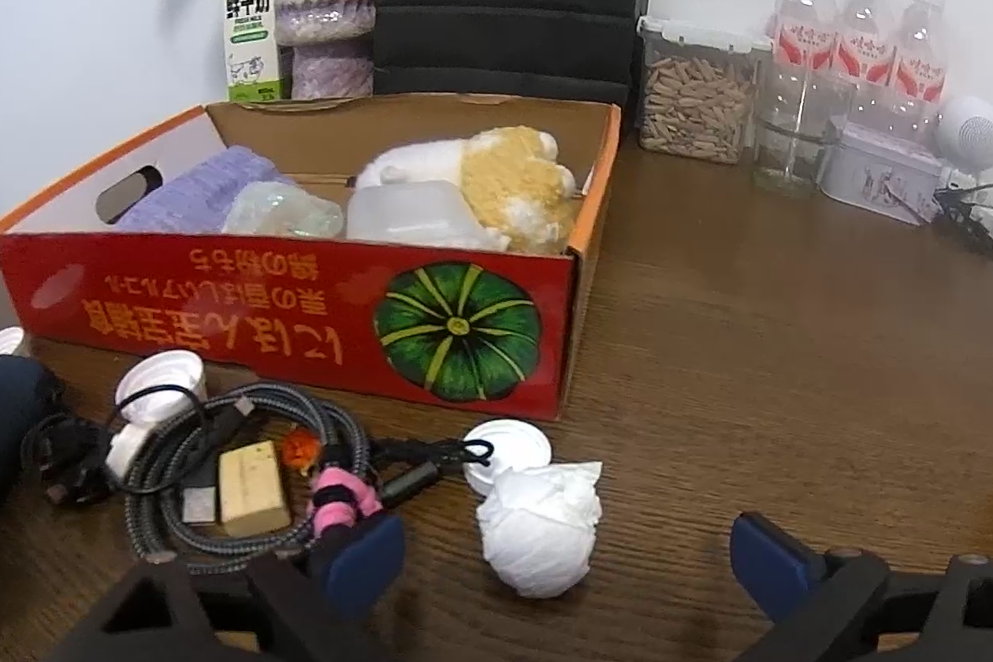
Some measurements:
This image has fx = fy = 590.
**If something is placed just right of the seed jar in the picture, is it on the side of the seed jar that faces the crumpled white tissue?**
no

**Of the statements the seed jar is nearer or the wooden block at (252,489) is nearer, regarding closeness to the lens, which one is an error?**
the seed jar is nearer

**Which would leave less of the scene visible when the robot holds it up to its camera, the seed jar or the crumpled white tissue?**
the seed jar

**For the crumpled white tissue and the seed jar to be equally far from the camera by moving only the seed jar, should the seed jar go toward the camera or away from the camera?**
toward the camera

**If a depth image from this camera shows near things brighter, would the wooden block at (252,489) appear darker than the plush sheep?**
no

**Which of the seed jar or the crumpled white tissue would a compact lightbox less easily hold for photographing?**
the seed jar

